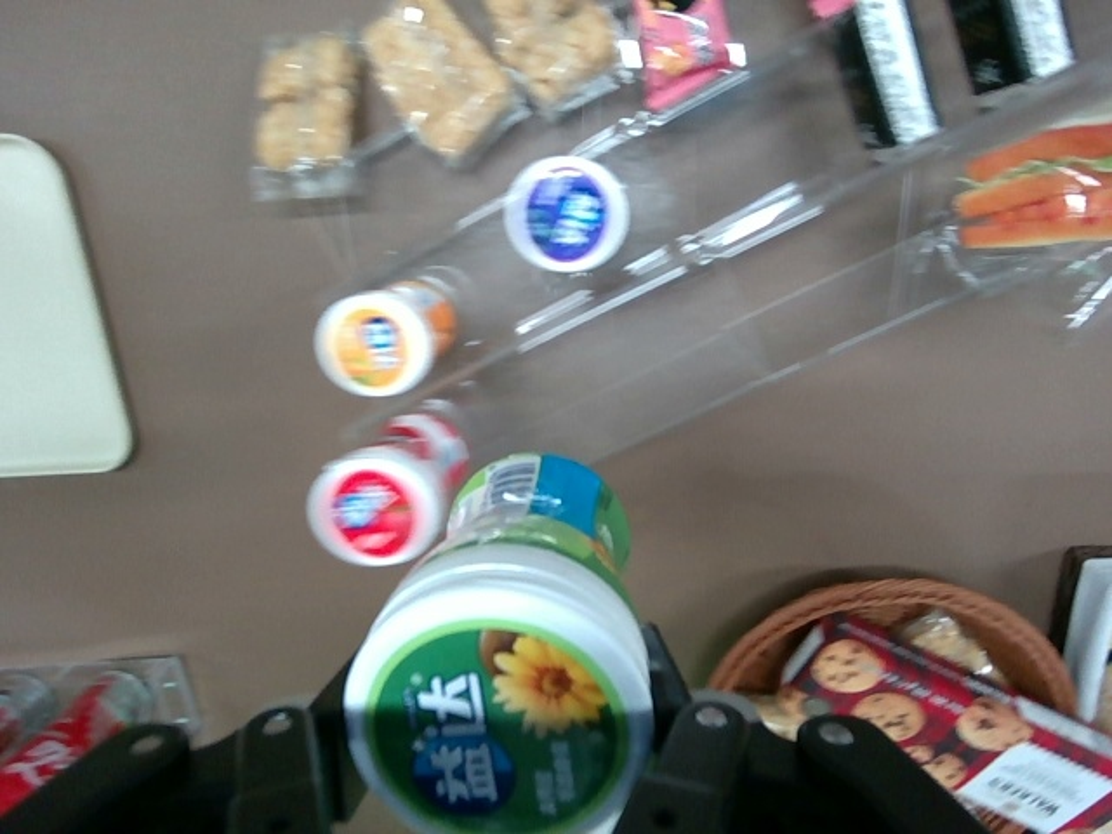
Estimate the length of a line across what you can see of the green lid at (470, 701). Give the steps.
True span ~ 5.2 cm
Edge pixels: (344, 701), (650, 701)
Span in the image = 650 - 344 = 306 px
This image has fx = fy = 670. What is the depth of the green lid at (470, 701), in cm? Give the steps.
Depth = focal length * true span / span in the image = 670 * 5.2 / 306 = 11.4 cm
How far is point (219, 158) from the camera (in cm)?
49.5
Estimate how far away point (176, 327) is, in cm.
53.3
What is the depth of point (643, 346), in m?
0.514
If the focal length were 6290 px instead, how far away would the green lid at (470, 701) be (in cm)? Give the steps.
Depth = focal length * true span / span in the image = 6290 * 5.2 / 306 = 106.9 cm
